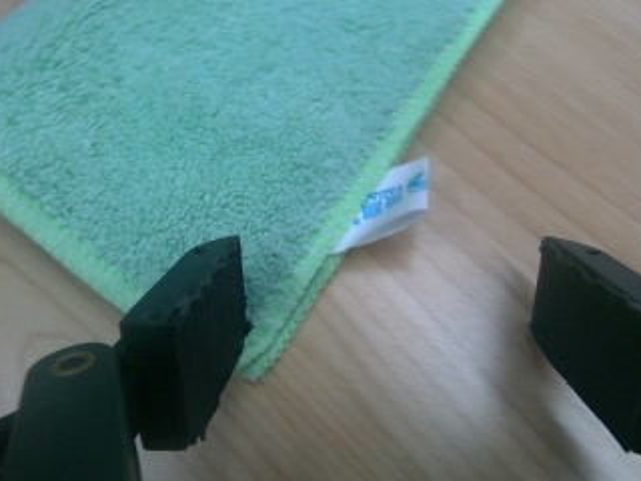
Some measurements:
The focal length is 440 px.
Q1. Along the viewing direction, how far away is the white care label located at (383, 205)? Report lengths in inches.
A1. 3.8 in

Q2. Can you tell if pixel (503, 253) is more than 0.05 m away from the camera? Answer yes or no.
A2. Yes

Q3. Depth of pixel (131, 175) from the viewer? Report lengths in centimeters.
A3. 10.7 cm

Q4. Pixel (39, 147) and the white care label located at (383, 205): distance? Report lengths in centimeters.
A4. 8.6 cm

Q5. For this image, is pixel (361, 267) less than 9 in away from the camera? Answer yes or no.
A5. Yes

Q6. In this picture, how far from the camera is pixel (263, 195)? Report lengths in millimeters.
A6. 103 mm

